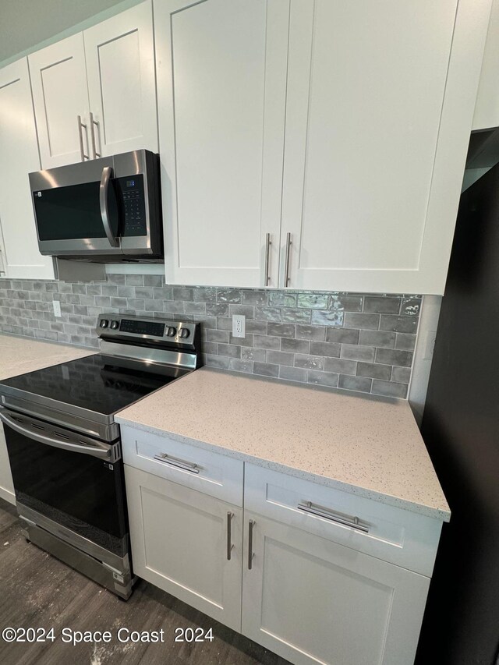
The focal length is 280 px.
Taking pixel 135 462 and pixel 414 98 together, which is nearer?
pixel 414 98

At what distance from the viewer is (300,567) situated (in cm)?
87

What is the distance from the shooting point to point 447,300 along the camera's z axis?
103 cm

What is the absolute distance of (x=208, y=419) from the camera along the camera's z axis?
103 centimetres

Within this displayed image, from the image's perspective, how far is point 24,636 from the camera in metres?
1.15

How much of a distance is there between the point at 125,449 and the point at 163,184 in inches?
42.3

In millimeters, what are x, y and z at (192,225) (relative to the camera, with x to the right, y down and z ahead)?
(-229, -433, 1117)

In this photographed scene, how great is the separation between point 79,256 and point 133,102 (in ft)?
2.44

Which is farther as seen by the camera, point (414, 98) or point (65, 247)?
point (65, 247)

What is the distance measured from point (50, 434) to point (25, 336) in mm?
1580

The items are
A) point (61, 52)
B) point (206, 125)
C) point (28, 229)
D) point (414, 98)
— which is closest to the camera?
point (414, 98)

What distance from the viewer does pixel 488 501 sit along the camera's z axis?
625mm

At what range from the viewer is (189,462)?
38.3 inches

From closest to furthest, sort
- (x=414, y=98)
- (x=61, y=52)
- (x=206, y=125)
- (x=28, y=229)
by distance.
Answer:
(x=414, y=98)
(x=206, y=125)
(x=61, y=52)
(x=28, y=229)

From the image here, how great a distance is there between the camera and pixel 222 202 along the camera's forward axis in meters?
1.05

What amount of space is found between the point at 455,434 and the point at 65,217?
1748mm

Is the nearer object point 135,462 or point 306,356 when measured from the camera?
point 135,462

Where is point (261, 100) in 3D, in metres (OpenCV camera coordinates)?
(0.04, -0.77, 0.92)

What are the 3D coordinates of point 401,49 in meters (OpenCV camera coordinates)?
(0.42, -0.77, 0.75)

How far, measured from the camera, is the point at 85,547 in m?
1.27

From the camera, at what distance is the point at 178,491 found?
102cm

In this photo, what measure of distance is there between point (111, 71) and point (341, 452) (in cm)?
168

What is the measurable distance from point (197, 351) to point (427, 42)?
1.41 meters
